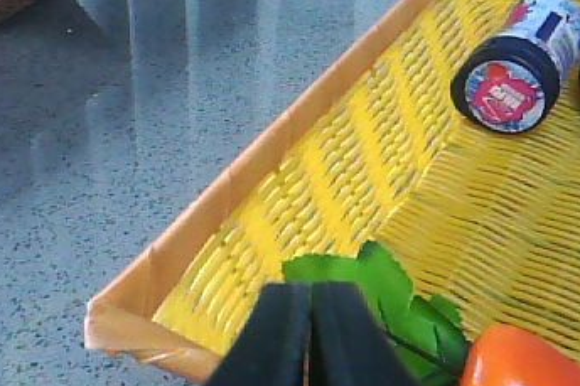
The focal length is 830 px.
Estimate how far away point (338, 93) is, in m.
0.332
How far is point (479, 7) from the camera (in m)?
0.457
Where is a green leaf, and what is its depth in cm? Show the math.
Location: (424, 327)
Edge pixels: (325, 255), (462, 363)
Size in the image = √((462 − 325)² + (363 − 255)²) = 174 px
Actual size ≈ 5.7 cm
Depth = focal length × actual size ÷ size in the image = 830 × 5.7 ÷ 174 = 27.2 cm
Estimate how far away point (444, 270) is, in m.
0.341
